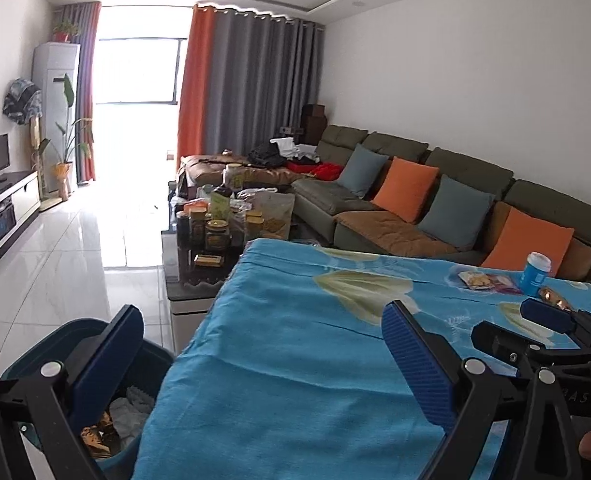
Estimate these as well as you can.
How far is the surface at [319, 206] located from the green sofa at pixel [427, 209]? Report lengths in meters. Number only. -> 0.75
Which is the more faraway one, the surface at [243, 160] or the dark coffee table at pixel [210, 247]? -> surface at [243, 160]
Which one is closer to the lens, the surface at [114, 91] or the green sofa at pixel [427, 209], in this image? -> green sofa at pixel [427, 209]
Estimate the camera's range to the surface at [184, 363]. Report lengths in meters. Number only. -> 0.25
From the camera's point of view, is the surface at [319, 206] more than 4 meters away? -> No.
